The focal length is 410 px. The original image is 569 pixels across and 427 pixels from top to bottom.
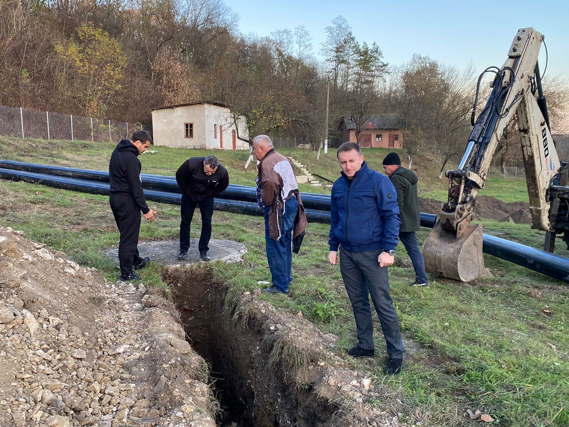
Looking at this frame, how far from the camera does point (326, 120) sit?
35.5 m

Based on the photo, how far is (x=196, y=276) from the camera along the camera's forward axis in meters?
5.96

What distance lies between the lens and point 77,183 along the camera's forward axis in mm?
10510

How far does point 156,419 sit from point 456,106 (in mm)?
39680

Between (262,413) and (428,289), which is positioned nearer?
(262,413)

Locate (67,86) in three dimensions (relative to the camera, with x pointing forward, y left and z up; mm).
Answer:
(28311, 15130, 8852)

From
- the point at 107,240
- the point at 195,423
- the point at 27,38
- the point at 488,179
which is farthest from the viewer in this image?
the point at 488,179

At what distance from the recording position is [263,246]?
734 cm

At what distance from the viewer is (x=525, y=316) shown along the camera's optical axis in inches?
195

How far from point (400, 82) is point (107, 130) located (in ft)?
112

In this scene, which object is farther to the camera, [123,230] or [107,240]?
[107,240]

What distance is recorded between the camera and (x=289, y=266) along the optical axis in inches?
210

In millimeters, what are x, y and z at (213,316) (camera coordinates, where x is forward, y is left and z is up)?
(5678, 988, -1440)

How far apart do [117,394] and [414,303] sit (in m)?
3.50

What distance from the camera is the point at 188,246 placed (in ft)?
20.8

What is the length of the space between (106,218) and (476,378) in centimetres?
742

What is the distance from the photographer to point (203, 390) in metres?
3.39

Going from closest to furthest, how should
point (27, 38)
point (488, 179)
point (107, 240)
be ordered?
point (107, 240) < point (27, 38) < point (488, 179)

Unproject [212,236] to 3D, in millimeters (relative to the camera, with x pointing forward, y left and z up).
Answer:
(7931, 1393, -446)

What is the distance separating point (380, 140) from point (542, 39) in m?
46.4

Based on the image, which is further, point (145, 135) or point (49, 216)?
point (49, 216)

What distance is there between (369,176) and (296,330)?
1.75 meters

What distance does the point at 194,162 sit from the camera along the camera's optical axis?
5.93 meters
